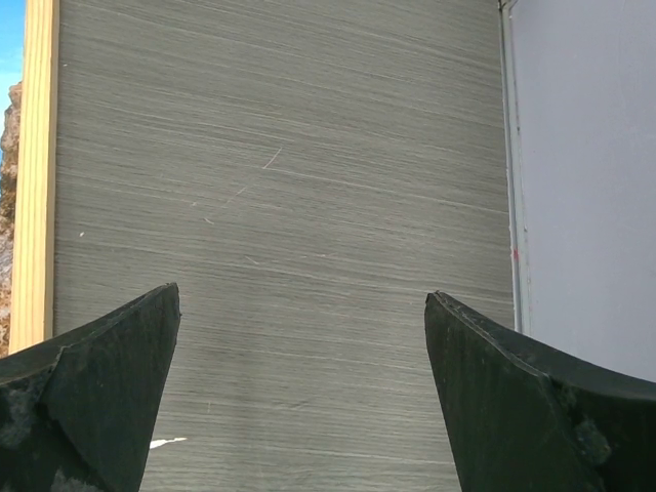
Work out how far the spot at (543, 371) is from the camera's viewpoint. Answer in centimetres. roughly 8.1 cm
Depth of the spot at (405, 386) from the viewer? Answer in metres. roughly 0.361 m
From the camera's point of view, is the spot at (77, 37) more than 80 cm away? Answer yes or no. no
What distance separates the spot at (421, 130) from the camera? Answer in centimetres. roughly 44.5 cm
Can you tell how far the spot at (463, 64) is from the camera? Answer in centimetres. roughly 48.8 cm
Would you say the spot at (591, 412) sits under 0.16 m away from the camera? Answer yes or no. yes
